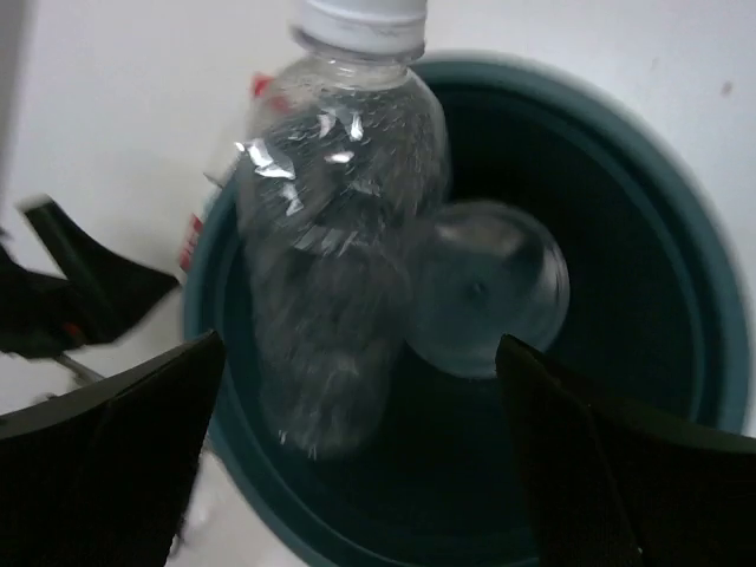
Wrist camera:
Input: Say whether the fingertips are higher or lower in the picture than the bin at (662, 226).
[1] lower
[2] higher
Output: [1]
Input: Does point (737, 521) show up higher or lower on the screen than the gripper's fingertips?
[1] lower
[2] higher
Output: [1]
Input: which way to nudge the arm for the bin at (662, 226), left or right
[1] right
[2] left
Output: [1]
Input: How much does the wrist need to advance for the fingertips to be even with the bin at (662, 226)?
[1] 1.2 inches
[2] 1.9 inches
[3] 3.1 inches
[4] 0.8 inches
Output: [2]
